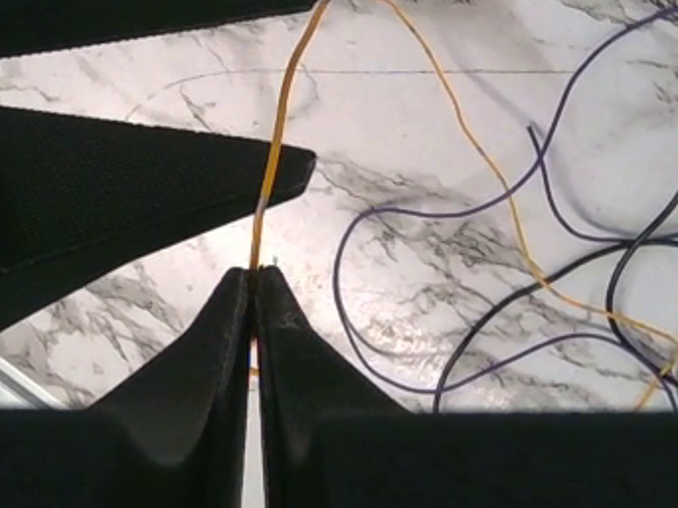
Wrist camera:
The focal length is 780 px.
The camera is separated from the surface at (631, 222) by 324 mm.
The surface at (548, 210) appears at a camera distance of 332 mm.
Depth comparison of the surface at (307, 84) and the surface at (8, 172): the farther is the surface at (307, 84).
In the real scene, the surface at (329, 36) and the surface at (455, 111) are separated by 64 mm, point to point.
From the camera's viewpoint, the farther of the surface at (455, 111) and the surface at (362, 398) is the surface at (455, 111).
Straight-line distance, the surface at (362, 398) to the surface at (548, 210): 262 mm.
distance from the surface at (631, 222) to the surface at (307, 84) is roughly 148 mm
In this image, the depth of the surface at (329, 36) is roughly 336 mm.
